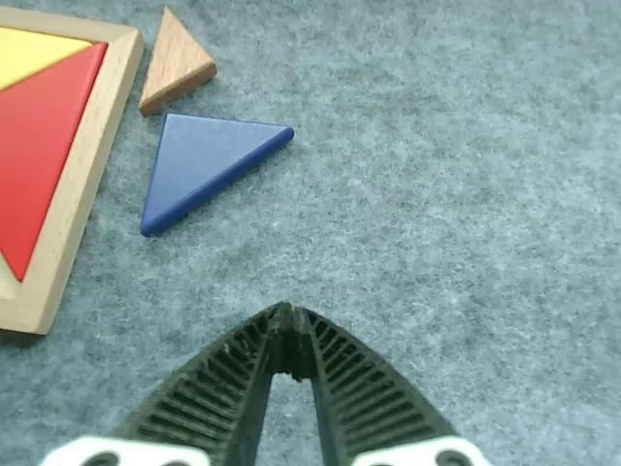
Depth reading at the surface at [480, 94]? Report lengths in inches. 7.2
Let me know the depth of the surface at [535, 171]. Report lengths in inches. 6.7
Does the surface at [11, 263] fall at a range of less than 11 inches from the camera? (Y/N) Y
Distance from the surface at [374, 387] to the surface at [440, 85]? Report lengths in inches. 5.4
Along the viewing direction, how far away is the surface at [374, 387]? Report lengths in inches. 3.6
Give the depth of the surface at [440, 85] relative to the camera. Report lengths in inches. 7.2
